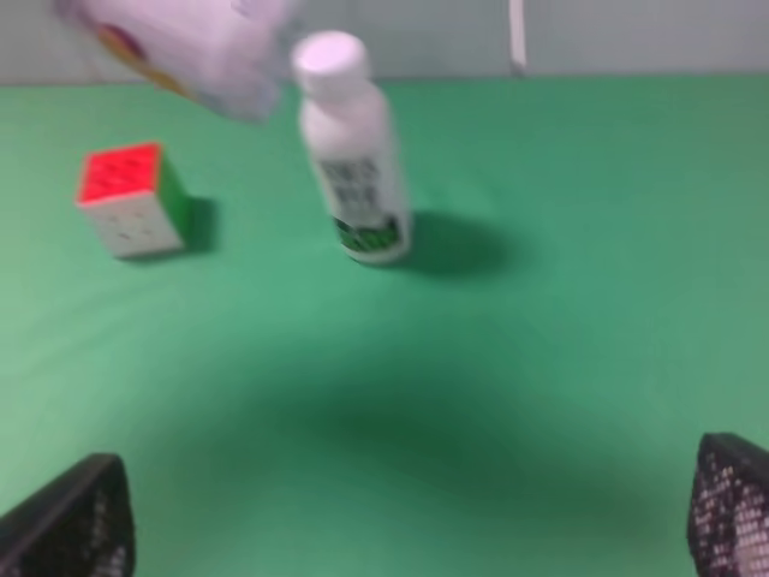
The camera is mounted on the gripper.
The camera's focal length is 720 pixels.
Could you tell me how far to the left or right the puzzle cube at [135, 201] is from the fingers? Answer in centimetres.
17.2 centimetres left

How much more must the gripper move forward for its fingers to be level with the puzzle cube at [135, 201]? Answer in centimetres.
about 38.6 centimetres

